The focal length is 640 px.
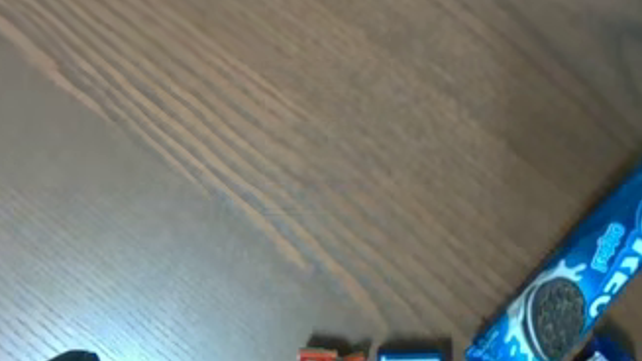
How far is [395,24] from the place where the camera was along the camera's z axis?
1.385 feet

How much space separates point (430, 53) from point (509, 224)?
12.4cm

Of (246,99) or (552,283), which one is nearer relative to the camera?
(552,283)

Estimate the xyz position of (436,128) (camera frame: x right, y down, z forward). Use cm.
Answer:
(7.6, -3.4, 41.3)

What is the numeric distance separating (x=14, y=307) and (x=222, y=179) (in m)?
0.141

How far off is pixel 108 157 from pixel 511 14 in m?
0.279

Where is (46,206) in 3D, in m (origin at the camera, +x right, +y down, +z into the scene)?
(-0.165, 0.016, 0.407)

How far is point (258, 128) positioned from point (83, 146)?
0.107 metres

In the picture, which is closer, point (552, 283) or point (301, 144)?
point (552, 283)

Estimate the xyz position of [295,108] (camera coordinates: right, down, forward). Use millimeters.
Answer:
(-15, -46, 415)

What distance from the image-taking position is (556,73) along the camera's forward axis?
41.8 centimetres

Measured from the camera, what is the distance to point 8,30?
0.422m

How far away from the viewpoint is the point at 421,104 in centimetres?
41.5

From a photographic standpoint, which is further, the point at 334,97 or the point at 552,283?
the point at 334,97

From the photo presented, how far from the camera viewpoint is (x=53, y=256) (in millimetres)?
404

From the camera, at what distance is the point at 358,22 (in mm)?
422

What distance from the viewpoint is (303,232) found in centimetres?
40.5

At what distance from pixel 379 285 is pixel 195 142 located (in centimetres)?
14.7

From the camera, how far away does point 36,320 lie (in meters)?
0.399

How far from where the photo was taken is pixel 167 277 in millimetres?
402

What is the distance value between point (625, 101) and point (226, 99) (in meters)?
0.268
